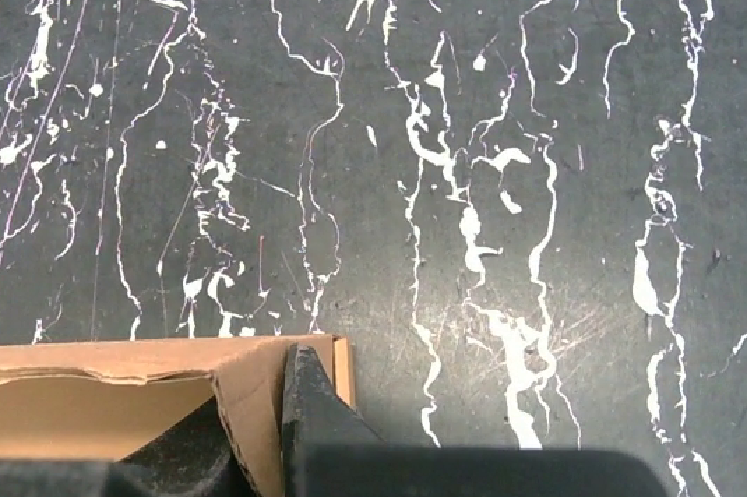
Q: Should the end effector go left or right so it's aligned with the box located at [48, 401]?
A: left
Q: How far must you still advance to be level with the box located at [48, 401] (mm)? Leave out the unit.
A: 40
